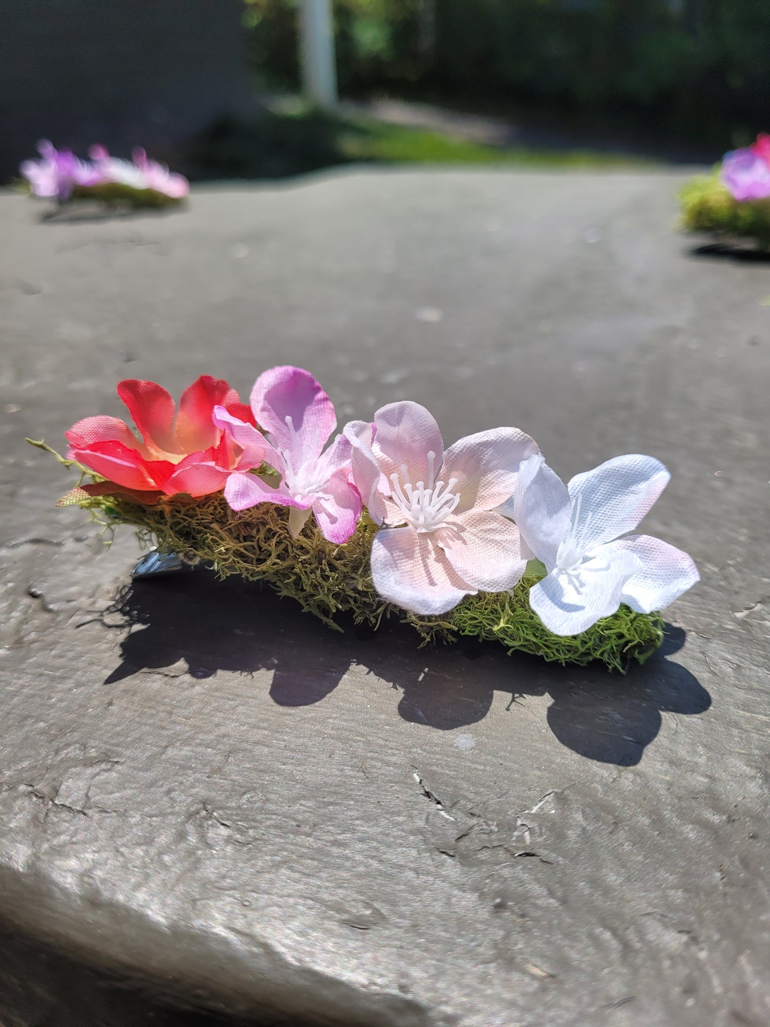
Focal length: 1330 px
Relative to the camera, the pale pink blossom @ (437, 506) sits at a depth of 19 cm.
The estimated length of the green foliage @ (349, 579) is 9 cm.
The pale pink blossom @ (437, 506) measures 3 cm across.
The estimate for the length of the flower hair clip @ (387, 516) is 10 cm.
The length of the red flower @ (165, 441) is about 3 cm.
